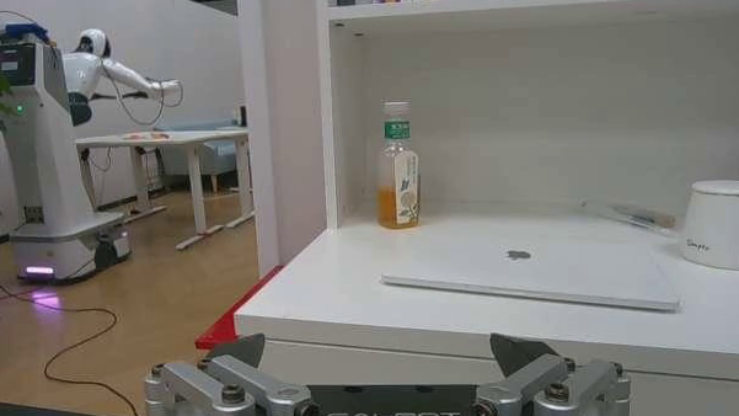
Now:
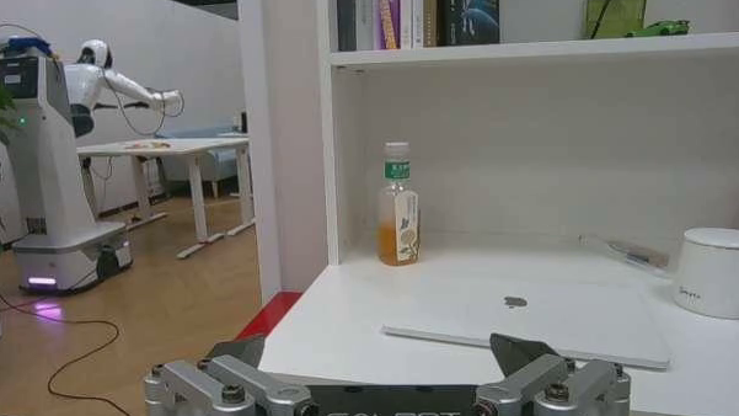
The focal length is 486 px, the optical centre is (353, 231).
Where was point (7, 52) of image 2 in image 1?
[5, 39]
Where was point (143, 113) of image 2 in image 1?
[142, 103]
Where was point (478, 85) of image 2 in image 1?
[480, 49]
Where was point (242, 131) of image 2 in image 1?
[242, 124]
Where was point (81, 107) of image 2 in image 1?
[79, 96]
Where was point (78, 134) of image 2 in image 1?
[75, 123]
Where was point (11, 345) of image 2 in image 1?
[8, 332]
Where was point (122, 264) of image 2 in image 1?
[120, 254]
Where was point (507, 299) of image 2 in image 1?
[509, 253]
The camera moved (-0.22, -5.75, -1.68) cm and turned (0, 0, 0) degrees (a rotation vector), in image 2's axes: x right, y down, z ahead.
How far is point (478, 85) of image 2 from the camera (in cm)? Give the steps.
Same point in image 1: (480, 49)
Lens distortion: small
Without the rotation = (480, 49) rotated by (0, 0, 0) degrees = (480, 49)
Parallax in y = 49 - 85 = -36 px
Pixels from centre = 49 - 231 = -182 px
Depth = (focal length * move down - pixels from centre * move ahead) / parallax = (486 * (-5.75) - (-182) * (-1.68)) / (-36) = (-2794.5 - 305.76) / (-36) = -3100.26 / (-36) = 86.1 cm
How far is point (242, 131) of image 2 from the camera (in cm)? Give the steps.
Same point in image 1: (242, 124)
Lens distortion: small
Without the rotation = (242, 124) rotated by (0, 0, 0) degrees = (242, 124)
Parallax in y = 124 - 131 = -7 px, too small to triangulate
Estimated depth ~ 469.5 cm
